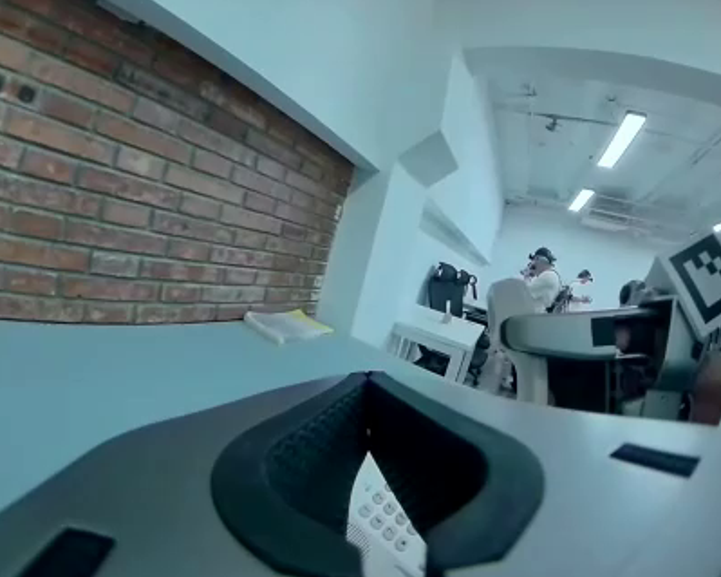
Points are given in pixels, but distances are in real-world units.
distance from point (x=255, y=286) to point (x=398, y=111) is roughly 90 cm
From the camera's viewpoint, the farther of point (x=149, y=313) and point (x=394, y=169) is point (x=394, y=169).
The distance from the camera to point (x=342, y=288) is 114 cm.
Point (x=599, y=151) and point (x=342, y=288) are 399 cm apart.
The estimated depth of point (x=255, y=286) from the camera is 88 cm.
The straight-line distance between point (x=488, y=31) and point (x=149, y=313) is 173 cm.
